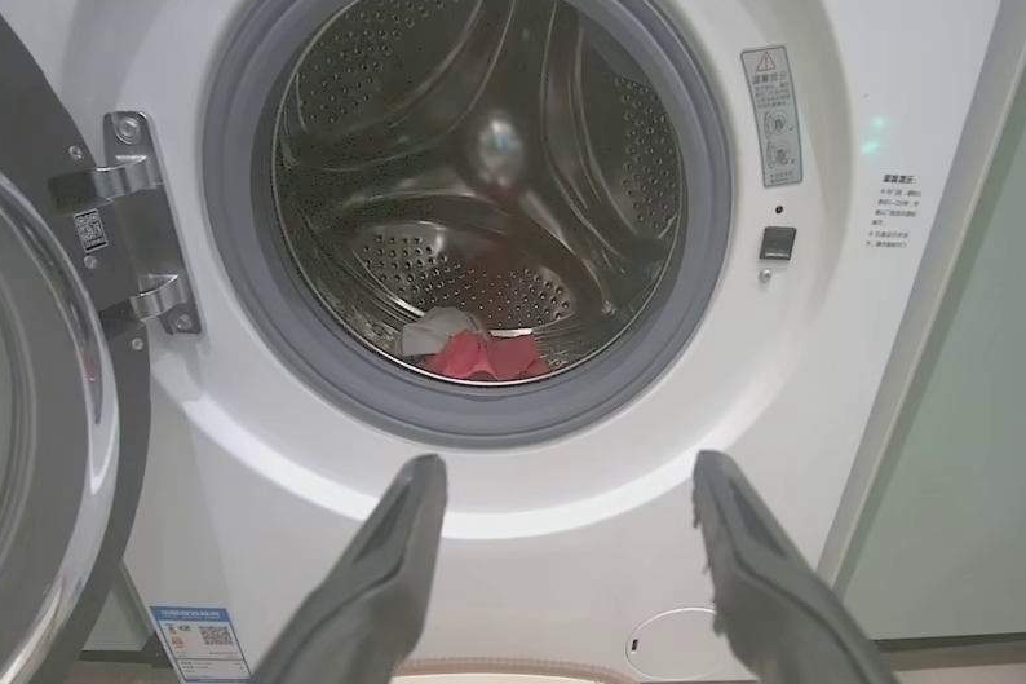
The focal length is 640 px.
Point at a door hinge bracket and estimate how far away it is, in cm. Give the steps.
Location: (116, 192)
Edge pixels: (80, 241), (174, 217)
Span in pixels = √((174 - 80)² + (241 - 217)²) = 97 px
Real span ≈ 5.8 cm
Distance = focal length · real span / span in pixels = 640 · 5.8 / 97 = 38.3 cm
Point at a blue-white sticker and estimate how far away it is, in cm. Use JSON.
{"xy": [197, 629], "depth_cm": 57.1}
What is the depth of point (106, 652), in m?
0.620
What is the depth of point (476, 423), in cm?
49.4
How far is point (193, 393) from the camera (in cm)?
45.2
